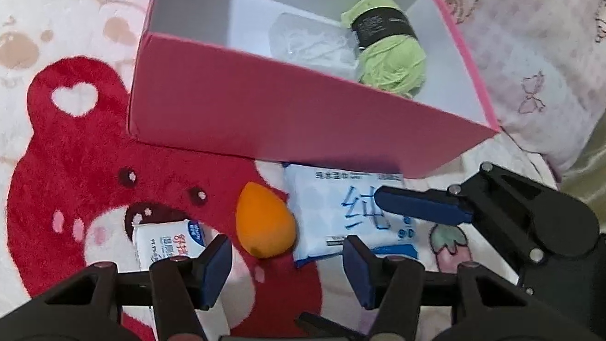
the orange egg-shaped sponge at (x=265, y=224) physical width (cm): 4.0
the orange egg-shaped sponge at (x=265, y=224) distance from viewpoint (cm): 22.7
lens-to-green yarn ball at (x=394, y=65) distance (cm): 32.0
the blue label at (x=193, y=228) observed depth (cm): 20.9
